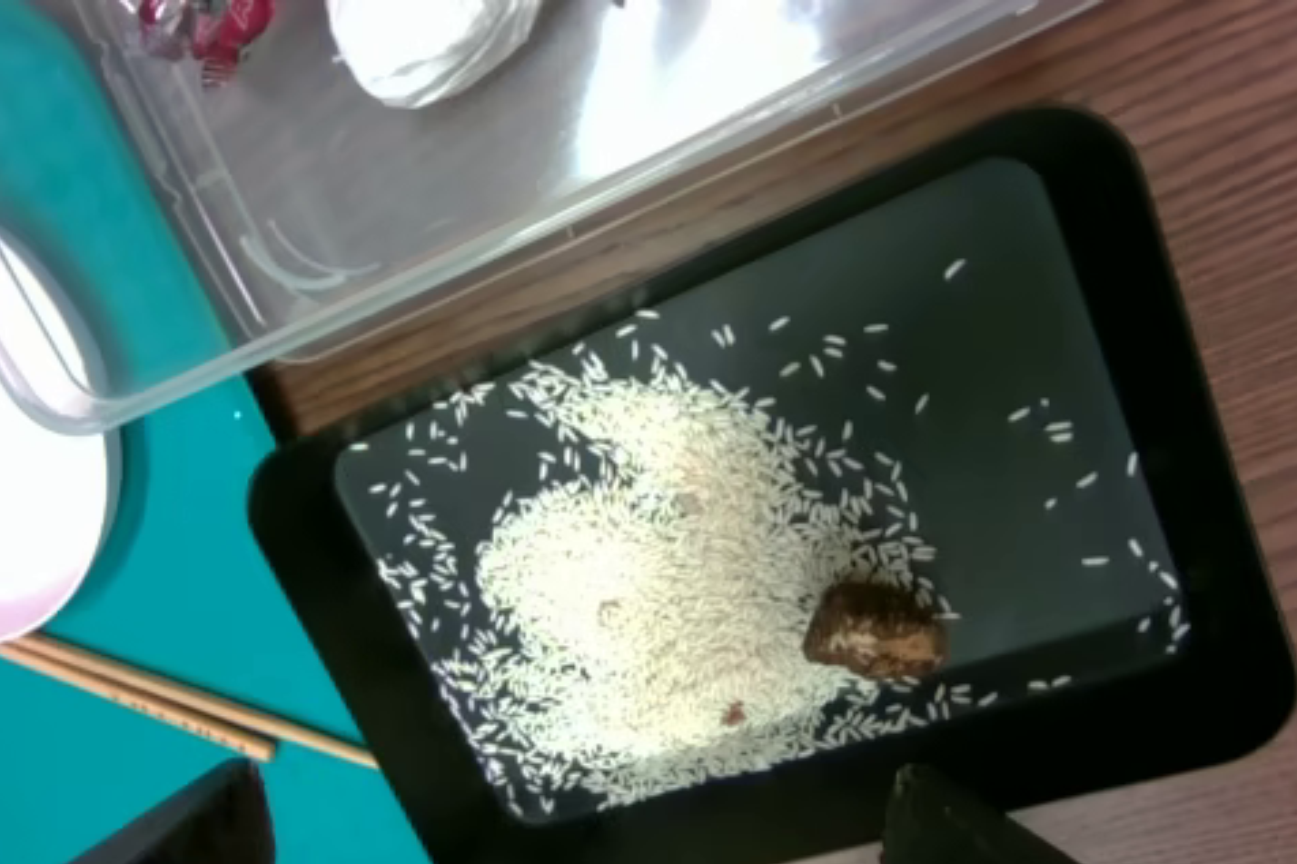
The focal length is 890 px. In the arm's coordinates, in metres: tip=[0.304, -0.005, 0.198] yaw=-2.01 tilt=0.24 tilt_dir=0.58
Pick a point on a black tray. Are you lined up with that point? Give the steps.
Black tray: at (1170, 712)
Going straight down, the gripper lands at: (704, 412)
Gap right in the picture: about 0.146 m
Gap up in the picture: about -0.083 m
Picture right, in the arm's axes = (cos(yaw), sin(yaw)) = (cos(-2.01), sin(-2.01)) = (-0.425, -0.905)
Picture up, in the arm's axes = (-sin(yaw), cos(yaw)) = (0.905, -0.425)
Move = gap right * picture right + gap up * picture up = 0.146 * (-0.425, -0.905) + (-0.083) * (0.905, -0.425) = (-0.137, -0.097) m
Goal = tip + move = (0.304, -0.005) + (-0.137, -0.097) = (0.167, -0.102) m
Length of the move = sqrt((-0.137)^2 + (-0.097)^2) = 0.168 m
Lined up (within 0.02 m)? 0.168 >= 0.02, so no
